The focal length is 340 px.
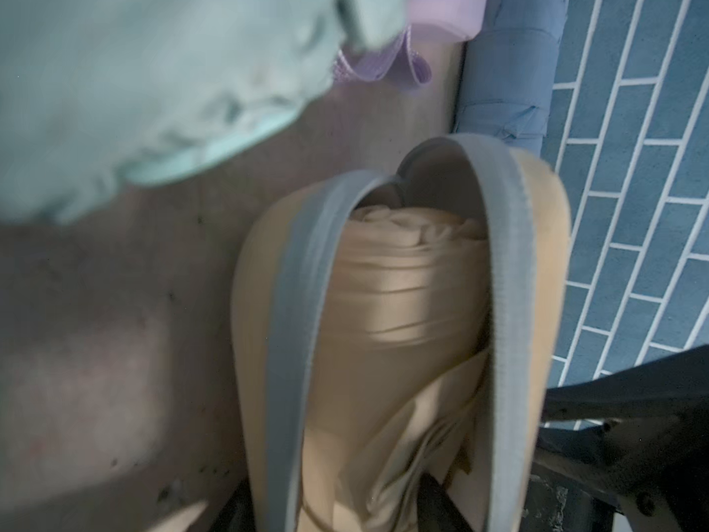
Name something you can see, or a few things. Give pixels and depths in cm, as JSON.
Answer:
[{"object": "cream umbrella", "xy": [410, 292], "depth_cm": 6.9}]

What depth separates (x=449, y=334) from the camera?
7.2 centimetres

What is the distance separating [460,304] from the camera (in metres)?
0.071

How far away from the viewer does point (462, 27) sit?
0.097m

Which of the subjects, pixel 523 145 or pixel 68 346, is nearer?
pixel 68 346

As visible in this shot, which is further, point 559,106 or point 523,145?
point 559,106

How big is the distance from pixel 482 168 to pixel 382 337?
0.124 ft

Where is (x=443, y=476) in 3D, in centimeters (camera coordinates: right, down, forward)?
(2.3, 5.2, 8.5)

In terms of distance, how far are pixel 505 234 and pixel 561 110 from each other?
20.89 inches

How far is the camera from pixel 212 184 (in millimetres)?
65

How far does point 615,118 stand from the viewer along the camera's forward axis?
46.5 centimetres

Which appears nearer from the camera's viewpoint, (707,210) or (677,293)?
(707,210)

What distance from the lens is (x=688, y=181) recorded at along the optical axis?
445 millimetres

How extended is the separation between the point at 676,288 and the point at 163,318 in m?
0.639

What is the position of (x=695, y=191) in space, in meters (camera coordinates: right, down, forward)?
(0.420, -0.084, 0.445)

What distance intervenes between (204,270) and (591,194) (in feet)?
1.871

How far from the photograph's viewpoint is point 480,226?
2.96 inches

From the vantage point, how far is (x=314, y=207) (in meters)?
0.069
